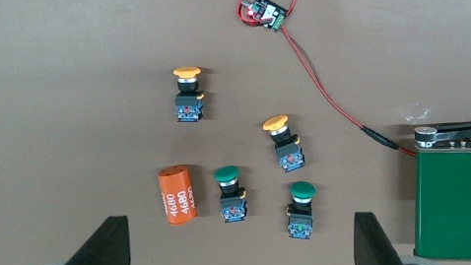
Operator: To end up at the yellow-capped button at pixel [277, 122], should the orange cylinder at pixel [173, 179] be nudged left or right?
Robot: Right.
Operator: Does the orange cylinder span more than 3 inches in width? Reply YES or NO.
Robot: NO.
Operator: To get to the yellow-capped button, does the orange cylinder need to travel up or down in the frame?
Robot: Up.
